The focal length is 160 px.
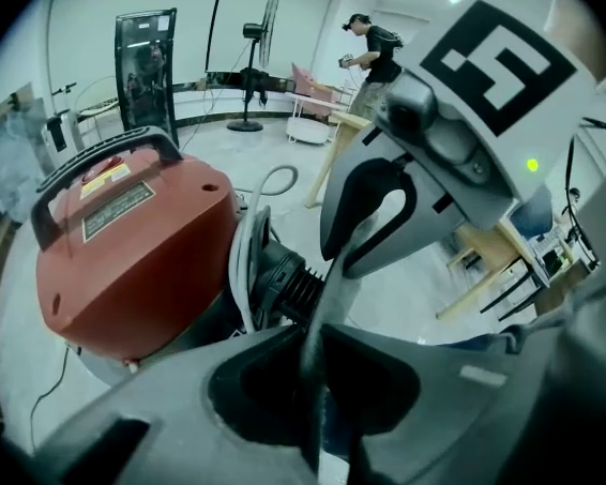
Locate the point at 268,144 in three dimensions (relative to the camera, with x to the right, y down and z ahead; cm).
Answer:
(-32.7, -91.4, 135.2)

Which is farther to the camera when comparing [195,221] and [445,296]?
[445,296]

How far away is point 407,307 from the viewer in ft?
1.904

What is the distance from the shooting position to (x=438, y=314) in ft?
1.873

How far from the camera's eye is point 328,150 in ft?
5.111

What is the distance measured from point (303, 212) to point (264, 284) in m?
0.719

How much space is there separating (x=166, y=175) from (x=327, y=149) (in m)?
1.782

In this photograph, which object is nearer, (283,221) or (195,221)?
(195,221)

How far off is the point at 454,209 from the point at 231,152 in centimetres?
140.6

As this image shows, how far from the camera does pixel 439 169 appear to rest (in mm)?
72

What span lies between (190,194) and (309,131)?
171.2 cm

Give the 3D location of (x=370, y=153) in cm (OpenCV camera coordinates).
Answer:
(4.8, -6.3, 10.1)

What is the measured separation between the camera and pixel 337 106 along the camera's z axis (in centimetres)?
118.5

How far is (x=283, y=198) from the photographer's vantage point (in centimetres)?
85.2

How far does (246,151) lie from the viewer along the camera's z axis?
1.167 m

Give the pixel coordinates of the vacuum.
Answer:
(129, 264)

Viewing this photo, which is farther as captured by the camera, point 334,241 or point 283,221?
point 283,221

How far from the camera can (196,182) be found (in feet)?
0.344
